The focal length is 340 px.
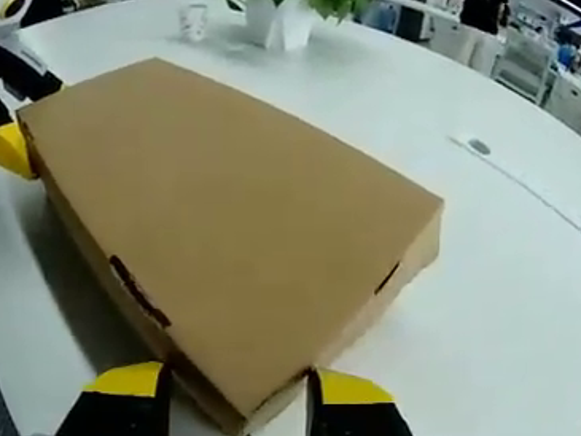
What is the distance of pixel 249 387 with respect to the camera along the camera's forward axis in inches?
3.54

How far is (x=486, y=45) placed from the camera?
235.2cm

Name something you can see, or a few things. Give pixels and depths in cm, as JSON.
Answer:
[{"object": "small white cup", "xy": [193, 21], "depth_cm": 62.0}]

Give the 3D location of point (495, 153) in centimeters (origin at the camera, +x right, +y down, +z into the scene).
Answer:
(32.6, -9.6, 45.2)

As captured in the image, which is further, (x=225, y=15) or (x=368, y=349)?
(x=225, y=15)

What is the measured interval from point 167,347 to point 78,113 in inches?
7.28

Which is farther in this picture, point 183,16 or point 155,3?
point 155,3

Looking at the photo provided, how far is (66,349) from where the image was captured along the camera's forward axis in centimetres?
16.6

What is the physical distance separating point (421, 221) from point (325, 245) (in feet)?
0.177

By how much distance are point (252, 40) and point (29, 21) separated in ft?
7.287

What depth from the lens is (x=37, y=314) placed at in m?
0.177

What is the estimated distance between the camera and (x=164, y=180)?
0.153m

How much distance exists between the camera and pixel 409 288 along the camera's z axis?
24.7 cm

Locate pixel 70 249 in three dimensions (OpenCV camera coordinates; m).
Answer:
(-0.170, 0.026, 0.223)

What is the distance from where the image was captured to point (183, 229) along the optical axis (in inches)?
5.17

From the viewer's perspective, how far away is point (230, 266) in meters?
0.121

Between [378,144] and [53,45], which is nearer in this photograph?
[378,144]

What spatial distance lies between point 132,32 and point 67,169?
0.793m
